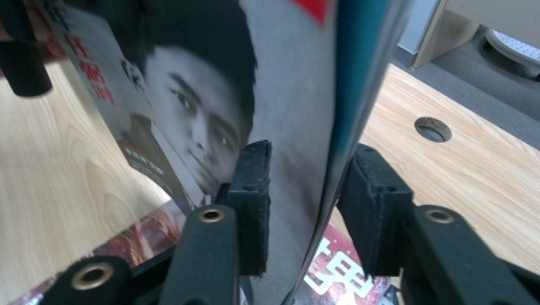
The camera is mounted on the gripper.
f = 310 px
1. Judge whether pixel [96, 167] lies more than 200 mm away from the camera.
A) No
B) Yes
B
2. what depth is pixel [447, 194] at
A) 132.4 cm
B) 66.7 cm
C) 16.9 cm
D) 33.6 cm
D
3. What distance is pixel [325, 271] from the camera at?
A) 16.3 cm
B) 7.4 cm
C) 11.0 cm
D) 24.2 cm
D
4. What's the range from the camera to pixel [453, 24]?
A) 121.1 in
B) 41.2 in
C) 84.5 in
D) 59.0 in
D
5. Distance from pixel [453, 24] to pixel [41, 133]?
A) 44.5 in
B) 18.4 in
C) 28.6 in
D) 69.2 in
D
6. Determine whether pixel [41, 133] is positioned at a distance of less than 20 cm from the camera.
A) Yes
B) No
B
